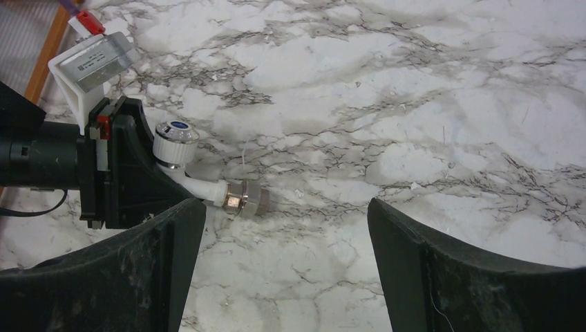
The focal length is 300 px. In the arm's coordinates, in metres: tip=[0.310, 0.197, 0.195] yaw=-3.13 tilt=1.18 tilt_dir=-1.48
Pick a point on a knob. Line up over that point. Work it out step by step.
Knob: at (175, 135)
Going straight down, the gripper lands at: (325, 235)
Offset right in the image ≈ -0.117 m
Offset up in the image ≈ 0.081 m
Image right, in the arm's axes = (cos(yaw), sin(yaw)) = (cos(-3.13), sin(-3.13)) = (-1.000, -0.012)
Image up, in the arm's axes = (-sin(yaw), cos(yaw)) = (0.012, -1.000)
Move = offset right × image right + offset up × image up = -0.117 × (-1.000, -0.012) + 0.081 × (0.012, -1.000) = (0.118, -0.080) m
New position = tip + move = (0.310, 0.197) + (0.118, -0.080) = (0.428, 0.117) m
Length of the move = √(0.118² + (-0.080)²) = 0.143 m
Lined up before the move (within 0.02 m)? 0.143 ≥ 0.02, so no
